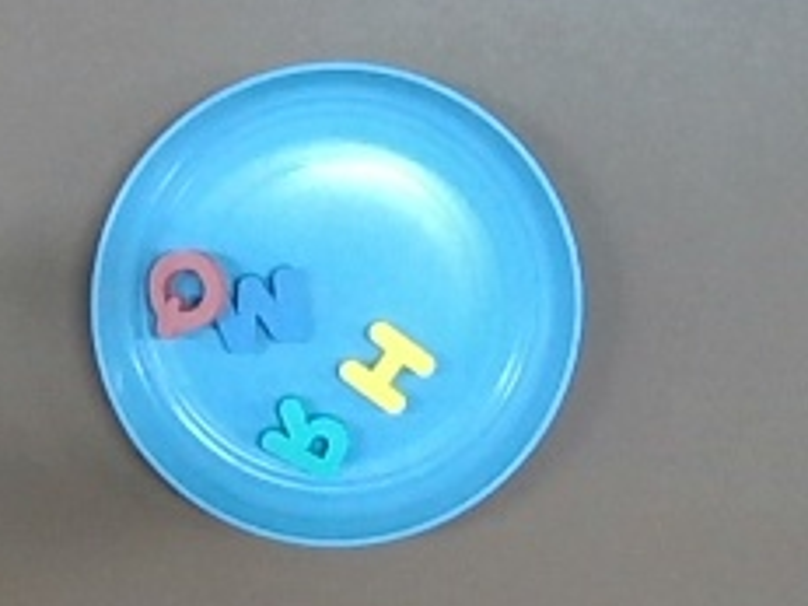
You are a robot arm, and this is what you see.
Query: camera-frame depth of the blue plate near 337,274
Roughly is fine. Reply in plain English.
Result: The blue plate near 337,274 has a depth from the camera of 22 in.
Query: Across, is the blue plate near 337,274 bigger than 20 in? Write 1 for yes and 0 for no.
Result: 0
